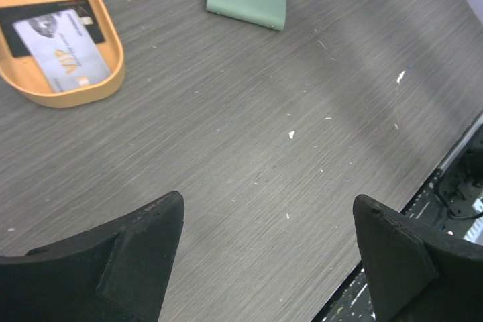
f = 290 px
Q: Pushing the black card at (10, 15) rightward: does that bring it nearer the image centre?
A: yes
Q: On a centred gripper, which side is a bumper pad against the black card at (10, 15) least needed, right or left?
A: right
